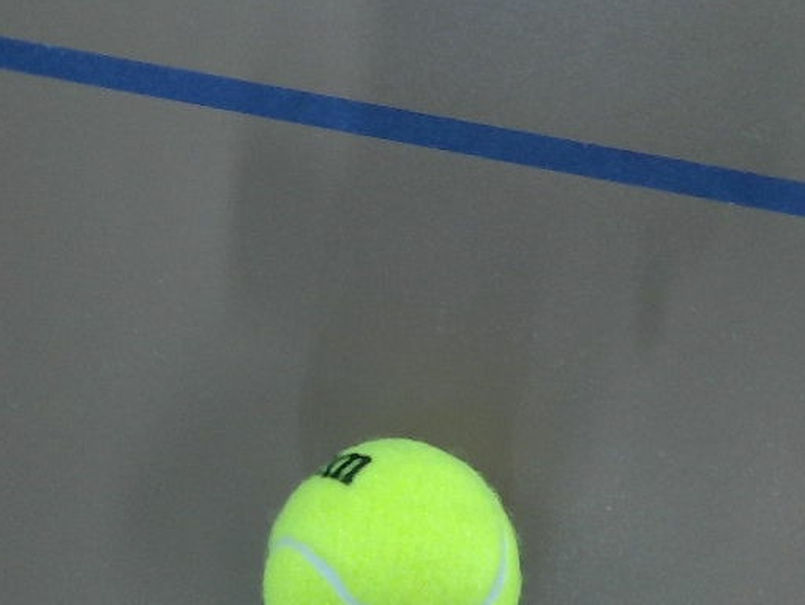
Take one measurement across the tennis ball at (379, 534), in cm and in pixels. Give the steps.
Physical size ≈ 6.3 cm
Opposite edges: (270, 534), (513, 534)
Size in pixels = 513 - 270 = 243 px
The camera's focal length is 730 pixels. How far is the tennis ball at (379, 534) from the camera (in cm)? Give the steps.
Depth = focal length * physical size / size in pixels = 730 * 6.3 / 243 = 18.9 cm
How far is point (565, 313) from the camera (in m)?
0.226
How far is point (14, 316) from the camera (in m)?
0.237
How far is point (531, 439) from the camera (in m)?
0.230
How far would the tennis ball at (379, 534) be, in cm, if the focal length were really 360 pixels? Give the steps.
Depth = focal length * physical size / size in pixels = 360 * 6.3 / 243 = 9.3 cm
